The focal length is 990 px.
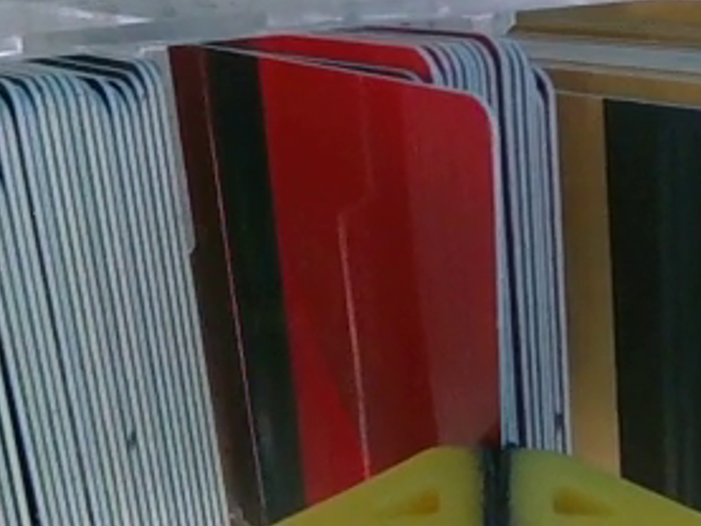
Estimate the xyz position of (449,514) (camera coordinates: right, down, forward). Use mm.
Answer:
(8, 19, 80)

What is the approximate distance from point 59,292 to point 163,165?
1.5cm

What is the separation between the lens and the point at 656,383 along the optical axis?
4.11 inches

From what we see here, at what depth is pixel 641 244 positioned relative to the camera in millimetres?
100

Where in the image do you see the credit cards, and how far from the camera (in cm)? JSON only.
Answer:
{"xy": [355, 251], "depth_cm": 10.3}

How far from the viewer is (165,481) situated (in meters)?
0.107

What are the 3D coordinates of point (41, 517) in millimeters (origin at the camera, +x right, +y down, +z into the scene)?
(-29, 24, 104)

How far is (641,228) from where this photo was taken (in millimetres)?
99

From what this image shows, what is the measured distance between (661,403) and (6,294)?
0.066m

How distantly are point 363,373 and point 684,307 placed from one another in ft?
0.113

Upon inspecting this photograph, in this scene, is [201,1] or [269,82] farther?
[201,1]

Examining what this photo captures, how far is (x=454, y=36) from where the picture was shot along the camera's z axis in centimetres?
9.2

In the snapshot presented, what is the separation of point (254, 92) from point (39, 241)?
1.02 inches

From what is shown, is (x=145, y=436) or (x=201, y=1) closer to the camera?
(x=145, y=436)

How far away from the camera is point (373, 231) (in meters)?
0.100

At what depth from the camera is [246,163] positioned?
4.29 inches

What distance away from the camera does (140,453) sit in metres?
0.105

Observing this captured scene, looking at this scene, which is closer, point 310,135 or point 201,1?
point 310,135
